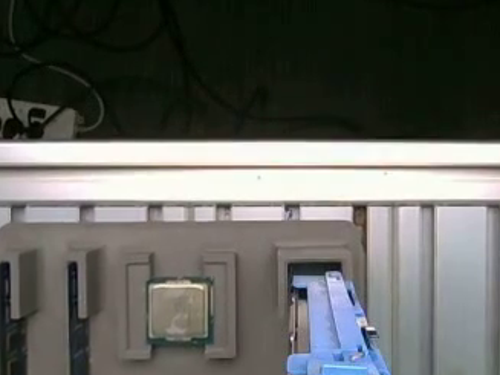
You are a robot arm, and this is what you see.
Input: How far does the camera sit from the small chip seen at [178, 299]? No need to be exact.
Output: 33 centimetres
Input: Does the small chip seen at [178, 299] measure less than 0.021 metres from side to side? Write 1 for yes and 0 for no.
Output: 0
